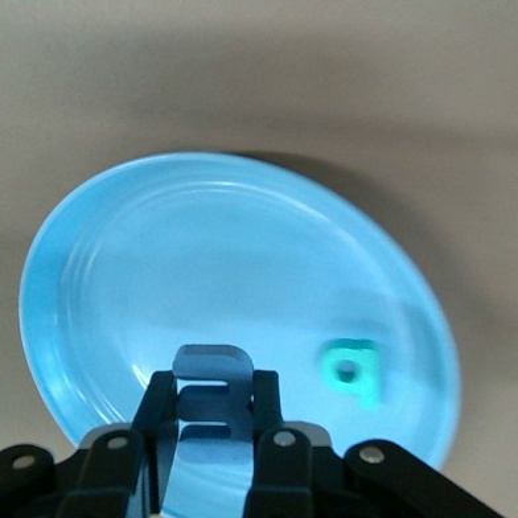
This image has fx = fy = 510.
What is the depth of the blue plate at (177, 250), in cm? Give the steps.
Actual size ≈ 18.3 cm
Opposite edges: (20, 290), (443, 317)
Size in pixels = √((443 - 20)² + (317 - 290)²) = 424 px
Distance = focal length · actual size / size in pixels = 510 · 18.3 / 424 = 22.0 cm
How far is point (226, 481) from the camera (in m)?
0.262
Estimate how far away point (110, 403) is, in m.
0.265
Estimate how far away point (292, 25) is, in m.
0.190
